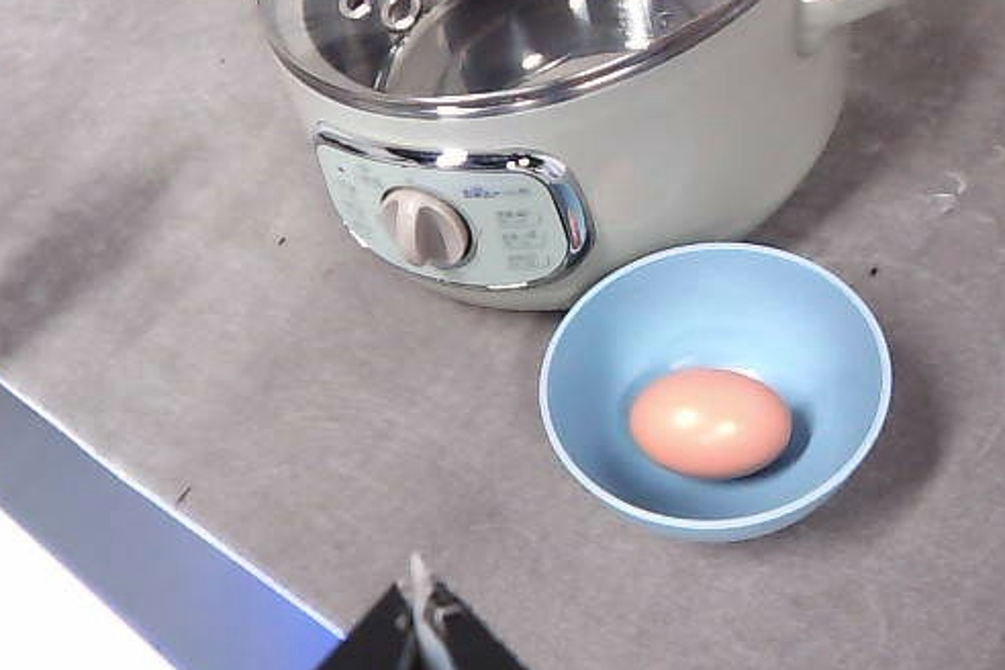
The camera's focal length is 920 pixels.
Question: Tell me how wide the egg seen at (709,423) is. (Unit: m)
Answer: 0.043 m.

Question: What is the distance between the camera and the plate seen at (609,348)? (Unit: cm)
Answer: 38.1 cm.

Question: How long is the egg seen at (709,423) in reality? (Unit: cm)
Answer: 6.1 cm.

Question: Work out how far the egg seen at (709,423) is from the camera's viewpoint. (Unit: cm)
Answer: 34.5 cm.

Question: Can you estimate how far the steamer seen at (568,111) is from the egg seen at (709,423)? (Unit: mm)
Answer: 125 mm.

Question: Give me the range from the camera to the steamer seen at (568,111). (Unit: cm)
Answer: 31.5 cm.

